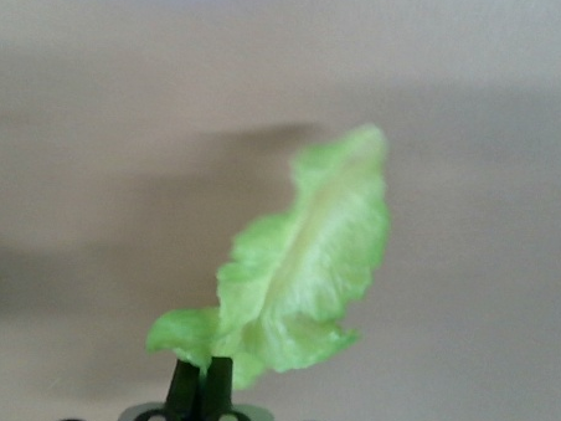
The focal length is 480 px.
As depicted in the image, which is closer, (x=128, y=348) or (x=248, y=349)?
(x=248, y=349)

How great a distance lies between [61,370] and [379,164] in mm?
204

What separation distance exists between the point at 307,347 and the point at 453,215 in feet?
0.381

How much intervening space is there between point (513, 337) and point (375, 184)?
0.167 m

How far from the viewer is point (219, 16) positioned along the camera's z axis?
19.2 cm

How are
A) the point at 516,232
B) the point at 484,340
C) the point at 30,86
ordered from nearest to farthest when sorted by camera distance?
the point at 30,86 < the point at 516,232 < the point at 484,340

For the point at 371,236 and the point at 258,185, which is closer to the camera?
the point at 371,236

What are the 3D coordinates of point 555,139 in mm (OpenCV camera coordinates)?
(127, -33, 232)

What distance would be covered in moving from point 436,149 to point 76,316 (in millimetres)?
196

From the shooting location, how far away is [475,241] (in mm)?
250

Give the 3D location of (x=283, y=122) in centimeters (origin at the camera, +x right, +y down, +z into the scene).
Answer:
(0.1, -3.9, 21.3)

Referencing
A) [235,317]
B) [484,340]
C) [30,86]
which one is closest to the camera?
[235,317]

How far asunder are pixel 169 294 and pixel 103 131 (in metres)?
0.089

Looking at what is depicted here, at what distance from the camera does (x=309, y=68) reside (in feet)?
0.673

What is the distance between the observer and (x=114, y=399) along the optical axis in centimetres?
26.7

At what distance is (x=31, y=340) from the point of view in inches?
9.61

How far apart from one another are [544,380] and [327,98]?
219mm

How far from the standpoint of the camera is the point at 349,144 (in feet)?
0.554

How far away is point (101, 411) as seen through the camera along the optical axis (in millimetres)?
269

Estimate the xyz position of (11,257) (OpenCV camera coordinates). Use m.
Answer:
(-0.131, 0.023, 0.223)

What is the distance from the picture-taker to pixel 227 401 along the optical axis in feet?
0.425

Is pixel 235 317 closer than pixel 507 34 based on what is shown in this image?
Yes

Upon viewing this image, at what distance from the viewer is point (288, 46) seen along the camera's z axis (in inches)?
7.89
